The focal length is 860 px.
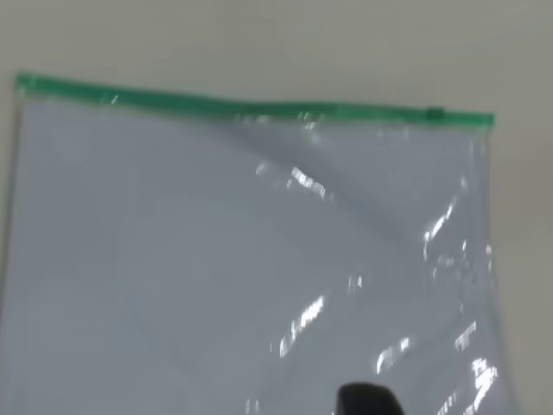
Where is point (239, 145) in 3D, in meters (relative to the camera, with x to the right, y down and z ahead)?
(-0.024, -0.041, 0.566)

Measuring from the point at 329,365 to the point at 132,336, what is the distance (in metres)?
0.12

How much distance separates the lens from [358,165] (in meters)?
0.57

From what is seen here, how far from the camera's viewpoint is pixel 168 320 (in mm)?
505

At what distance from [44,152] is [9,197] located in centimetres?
3.9

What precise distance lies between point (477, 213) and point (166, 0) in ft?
0.84

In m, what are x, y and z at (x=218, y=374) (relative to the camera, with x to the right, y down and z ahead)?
(-0.033, 0.098, 0.497)

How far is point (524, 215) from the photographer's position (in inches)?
22.42

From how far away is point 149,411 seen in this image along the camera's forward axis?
475mm

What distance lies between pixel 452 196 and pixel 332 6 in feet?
0.53

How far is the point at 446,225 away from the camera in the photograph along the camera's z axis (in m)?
0.56

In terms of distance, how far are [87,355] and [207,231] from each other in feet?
0.36

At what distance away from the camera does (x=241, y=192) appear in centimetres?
55.5

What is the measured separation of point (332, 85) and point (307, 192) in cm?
8.2

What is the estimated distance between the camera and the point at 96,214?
0.53 meters

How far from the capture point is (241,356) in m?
0.51

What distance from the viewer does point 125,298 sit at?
19.86 inches

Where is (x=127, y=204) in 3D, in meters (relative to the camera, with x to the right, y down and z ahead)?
(-0.093, -0.002, 0.534)
